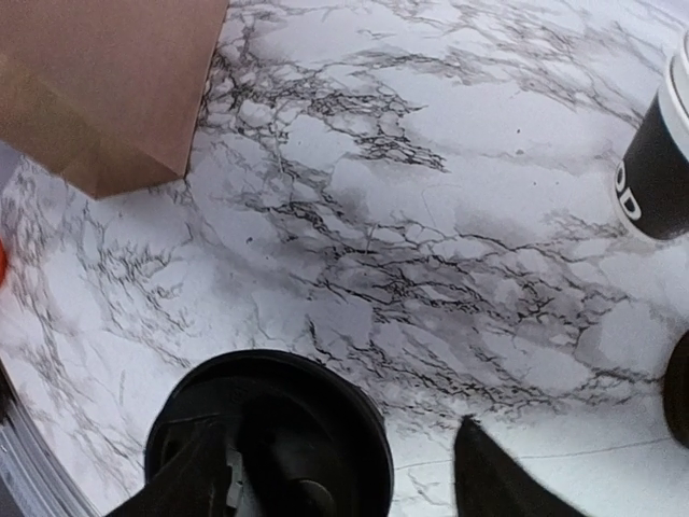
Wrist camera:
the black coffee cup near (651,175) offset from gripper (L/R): 17 cm right
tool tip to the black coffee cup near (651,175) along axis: 9 cm
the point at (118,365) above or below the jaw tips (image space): above
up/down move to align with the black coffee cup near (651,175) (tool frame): 6 cm up
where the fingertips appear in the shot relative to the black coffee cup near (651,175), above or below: below
